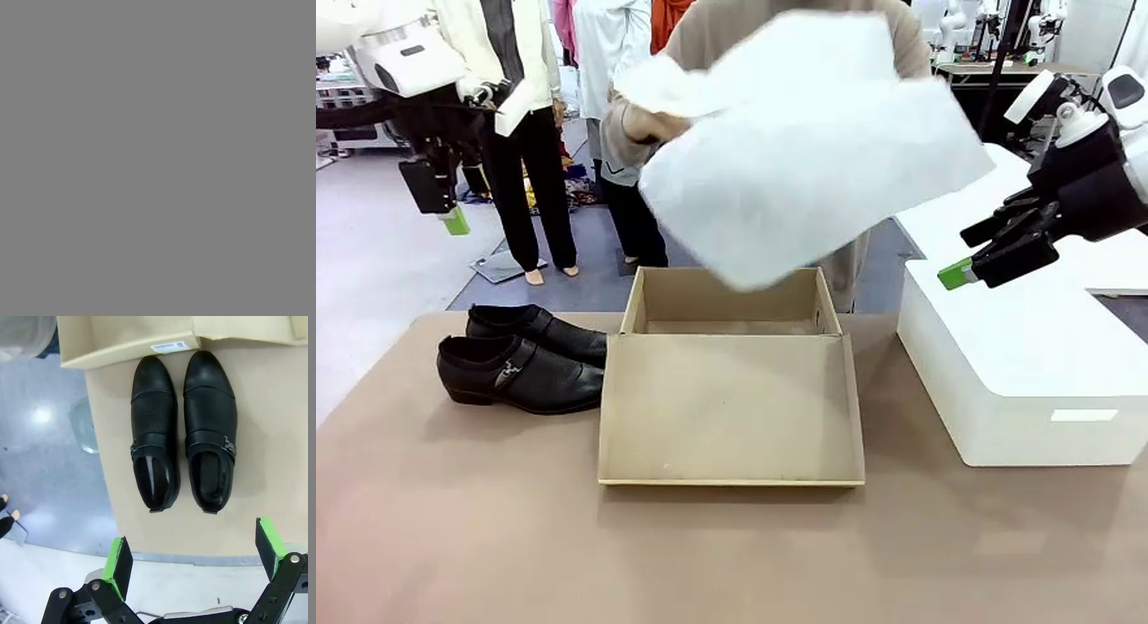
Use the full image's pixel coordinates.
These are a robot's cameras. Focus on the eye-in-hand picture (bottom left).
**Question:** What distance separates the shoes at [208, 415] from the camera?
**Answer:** 35.1 cm

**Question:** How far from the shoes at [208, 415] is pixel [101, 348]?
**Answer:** 25.3 cm

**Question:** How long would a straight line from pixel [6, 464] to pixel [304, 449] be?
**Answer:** 225.7 cm

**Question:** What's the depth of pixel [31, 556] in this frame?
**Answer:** 225.4 cm

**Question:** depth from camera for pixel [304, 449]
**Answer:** 37.9 cm

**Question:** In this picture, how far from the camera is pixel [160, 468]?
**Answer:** 37.8 cm

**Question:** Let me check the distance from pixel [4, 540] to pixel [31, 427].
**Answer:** 164.0 cm

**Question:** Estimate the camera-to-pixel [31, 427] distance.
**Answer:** 165.6 cm

